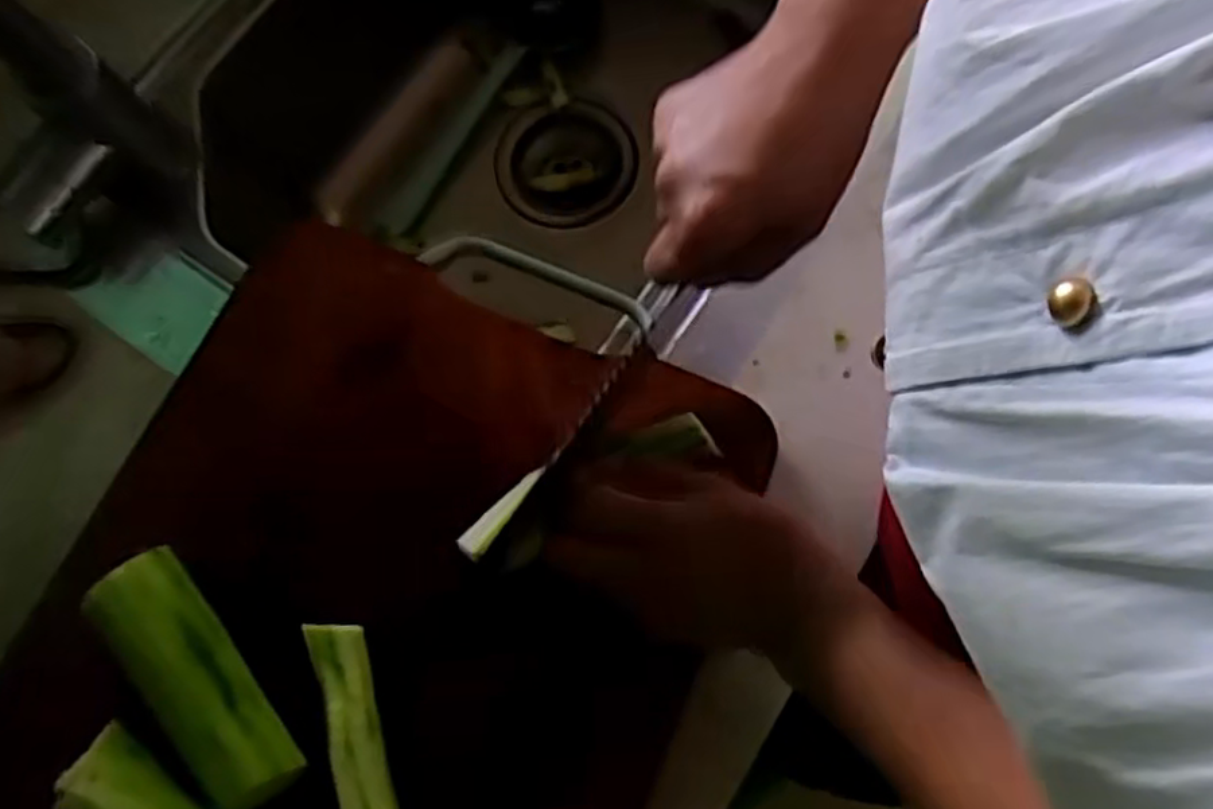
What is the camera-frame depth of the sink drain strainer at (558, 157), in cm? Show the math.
Opposite edges: (495, 165), (639, 165)
Real size parallel to the image plane ≈ 11.4 cm
Size in pixels = 639 − 495 = 144 px
Focal length ≈ 930 px
Distance = focal length × real size / size in pixels = 930 × 11.4 / 144 = 73.6 cm
